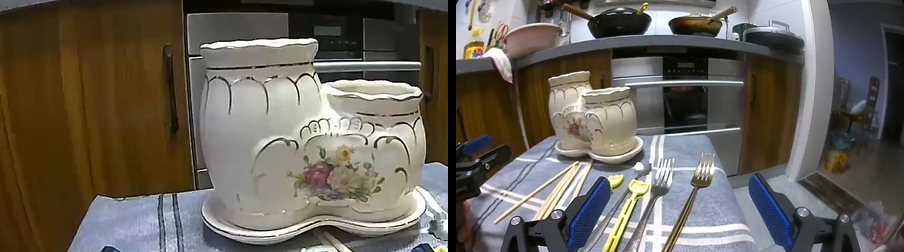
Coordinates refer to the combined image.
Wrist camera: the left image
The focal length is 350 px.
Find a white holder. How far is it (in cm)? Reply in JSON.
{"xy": [307, 134], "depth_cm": 22.8}
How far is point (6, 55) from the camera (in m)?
0.437
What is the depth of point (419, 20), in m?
0.788
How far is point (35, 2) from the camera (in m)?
0.417
